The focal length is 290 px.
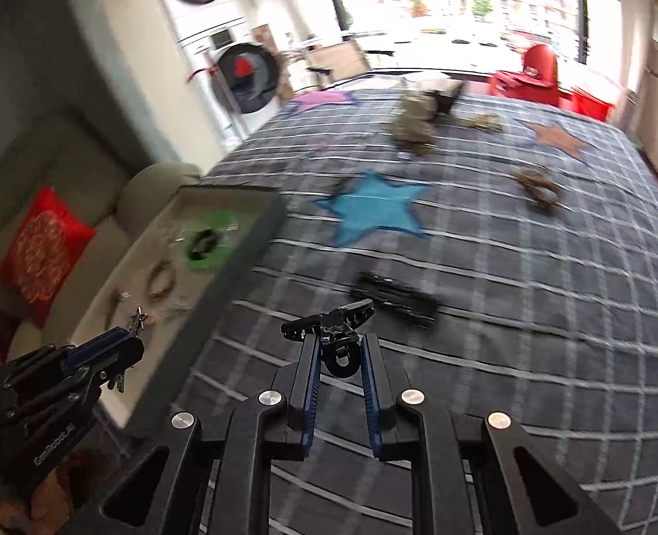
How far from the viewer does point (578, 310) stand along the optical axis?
6.76 inches

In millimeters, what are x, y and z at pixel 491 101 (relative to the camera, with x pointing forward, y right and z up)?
(427, 312, 326)

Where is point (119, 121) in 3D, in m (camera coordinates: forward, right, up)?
(0.742, -0.772, 0.534)

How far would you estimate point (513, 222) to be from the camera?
0.799 ft

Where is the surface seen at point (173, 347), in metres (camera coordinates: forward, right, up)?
(0.213, -0.133, -0.067)

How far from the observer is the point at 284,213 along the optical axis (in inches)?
12.51

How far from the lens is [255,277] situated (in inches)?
11.09

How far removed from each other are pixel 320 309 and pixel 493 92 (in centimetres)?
176.2

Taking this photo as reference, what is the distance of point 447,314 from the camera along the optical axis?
20.9 cm

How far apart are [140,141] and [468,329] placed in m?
1.14

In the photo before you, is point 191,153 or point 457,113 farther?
point 191,153

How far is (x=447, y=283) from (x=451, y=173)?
15.9 centimetres

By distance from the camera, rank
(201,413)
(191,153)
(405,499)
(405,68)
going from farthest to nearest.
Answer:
1. (405,68)
2. (191,153)
3. (201,413)
4. (405,499)

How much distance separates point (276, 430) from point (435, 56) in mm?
2385

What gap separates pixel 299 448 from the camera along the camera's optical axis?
62 mm

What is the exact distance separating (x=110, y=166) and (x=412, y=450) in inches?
51.56

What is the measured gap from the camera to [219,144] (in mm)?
1259

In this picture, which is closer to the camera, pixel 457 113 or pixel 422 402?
pixel 422 402

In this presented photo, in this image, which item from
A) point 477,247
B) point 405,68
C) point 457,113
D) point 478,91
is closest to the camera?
point 477,247

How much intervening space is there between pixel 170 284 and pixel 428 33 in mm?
2274

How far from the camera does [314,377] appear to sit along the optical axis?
89 millimetres

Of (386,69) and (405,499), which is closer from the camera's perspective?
(405,499)

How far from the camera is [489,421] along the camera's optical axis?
0.189 ft
